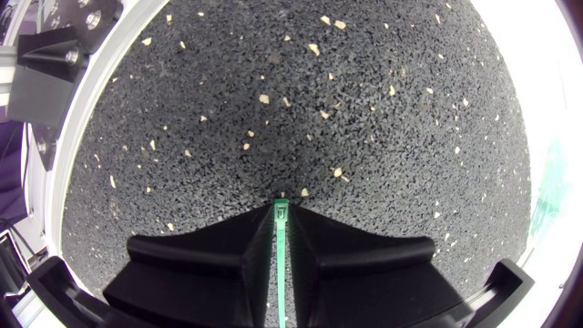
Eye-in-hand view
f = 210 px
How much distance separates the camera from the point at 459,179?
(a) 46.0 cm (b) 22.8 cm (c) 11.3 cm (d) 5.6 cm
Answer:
c
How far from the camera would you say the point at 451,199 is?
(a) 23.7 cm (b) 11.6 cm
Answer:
b
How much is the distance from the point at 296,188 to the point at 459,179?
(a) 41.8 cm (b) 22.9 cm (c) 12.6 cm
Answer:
c
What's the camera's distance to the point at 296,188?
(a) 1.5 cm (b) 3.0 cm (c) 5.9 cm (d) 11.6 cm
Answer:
d
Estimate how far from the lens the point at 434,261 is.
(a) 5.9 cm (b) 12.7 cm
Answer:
b
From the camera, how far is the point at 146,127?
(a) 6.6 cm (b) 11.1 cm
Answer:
b
